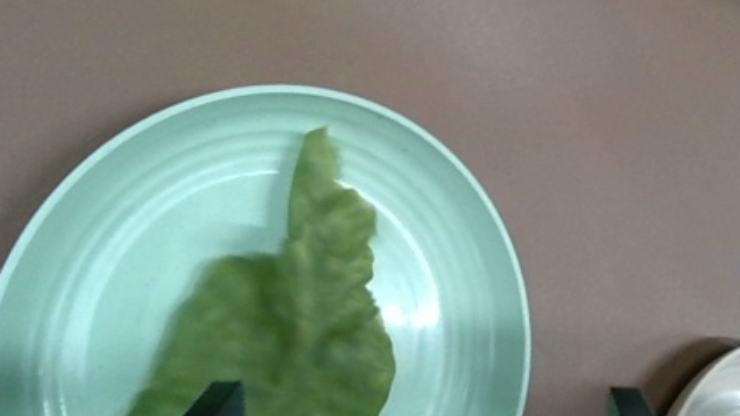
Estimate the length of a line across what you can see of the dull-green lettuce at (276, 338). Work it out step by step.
Physical span: about 8.7 cm
Edges: (199, 280), (376, 415)
Apparent span = sqrt((376 - 199)^2 + (415 - 280)^2) = 223 px
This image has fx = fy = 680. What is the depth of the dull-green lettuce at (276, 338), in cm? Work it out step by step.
Distance from the camera = focal length * physical span / apparent span = 680 * 8.7 / 223 = 26.5 cm
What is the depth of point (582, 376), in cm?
33.8
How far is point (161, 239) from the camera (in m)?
0.241
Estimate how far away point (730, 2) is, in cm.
44.2
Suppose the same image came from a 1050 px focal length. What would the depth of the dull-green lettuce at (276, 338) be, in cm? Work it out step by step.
Distance from the camera = focal length * physical span / apparent span = 1050 * 8.7 / 223 = 41.0 cm
